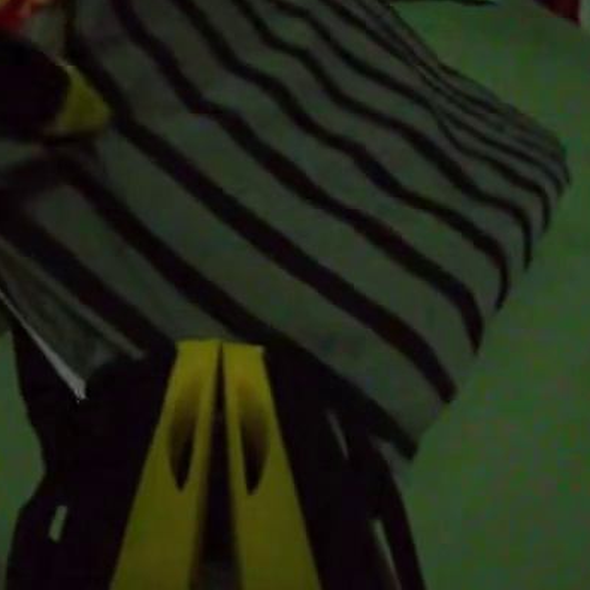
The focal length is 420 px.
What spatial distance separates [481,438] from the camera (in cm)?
24.7

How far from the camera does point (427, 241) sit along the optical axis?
0.240 meters

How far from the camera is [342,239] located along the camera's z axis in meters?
0.225

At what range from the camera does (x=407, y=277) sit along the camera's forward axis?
224mm

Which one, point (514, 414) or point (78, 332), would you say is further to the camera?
point (514, 414)

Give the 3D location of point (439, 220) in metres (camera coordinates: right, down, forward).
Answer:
(0.088, -0.046, 0.251)

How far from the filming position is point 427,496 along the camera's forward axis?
222mm

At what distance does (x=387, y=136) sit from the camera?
0.269 m

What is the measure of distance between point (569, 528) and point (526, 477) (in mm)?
50

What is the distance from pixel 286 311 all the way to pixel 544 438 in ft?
0.674

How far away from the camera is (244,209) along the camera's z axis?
216 mm

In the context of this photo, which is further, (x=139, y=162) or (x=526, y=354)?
(x=526, y=354)

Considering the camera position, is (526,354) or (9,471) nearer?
(9,471)

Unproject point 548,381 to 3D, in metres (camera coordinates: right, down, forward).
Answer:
(0.190, 0.057, 0.282)

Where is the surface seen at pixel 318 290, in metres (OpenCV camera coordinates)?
(0.012, -0.002, 0.208)

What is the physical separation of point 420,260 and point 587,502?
208mm

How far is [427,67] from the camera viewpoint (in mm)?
330

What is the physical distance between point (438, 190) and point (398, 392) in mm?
134

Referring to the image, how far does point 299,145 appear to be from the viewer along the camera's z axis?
246 mm

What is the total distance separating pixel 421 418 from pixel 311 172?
0.147 metres

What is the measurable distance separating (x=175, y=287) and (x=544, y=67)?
0.846 meters
